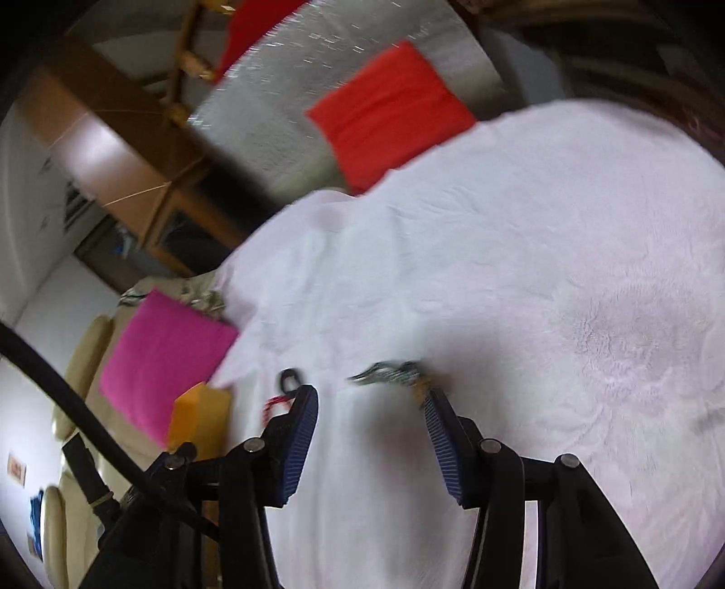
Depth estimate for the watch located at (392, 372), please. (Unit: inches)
10.1 inches
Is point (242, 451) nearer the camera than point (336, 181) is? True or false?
true
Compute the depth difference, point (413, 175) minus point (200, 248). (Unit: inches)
-18.3 inches
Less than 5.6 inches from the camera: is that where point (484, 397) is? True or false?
false
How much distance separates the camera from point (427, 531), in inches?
6.0 inches
